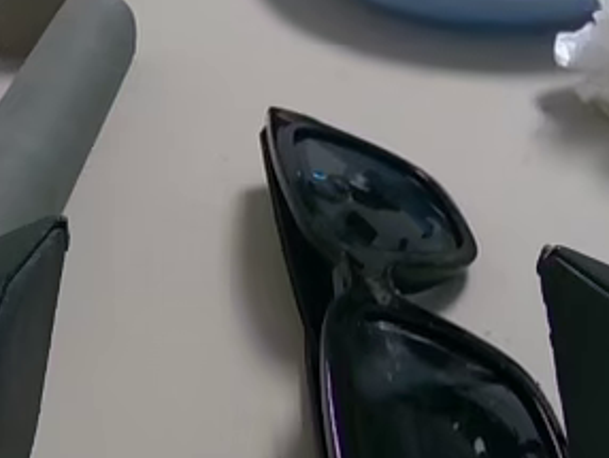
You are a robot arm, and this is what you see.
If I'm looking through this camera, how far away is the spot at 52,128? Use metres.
That's 0.228m.
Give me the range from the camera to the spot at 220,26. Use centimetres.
About 31.9cm from the camera.
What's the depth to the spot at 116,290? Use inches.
About 8.1in.
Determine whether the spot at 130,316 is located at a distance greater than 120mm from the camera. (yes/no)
yes
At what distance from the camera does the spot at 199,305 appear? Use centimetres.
The depth is 20.3cm.
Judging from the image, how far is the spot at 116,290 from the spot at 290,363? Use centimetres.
The distance is about 5.0cm.
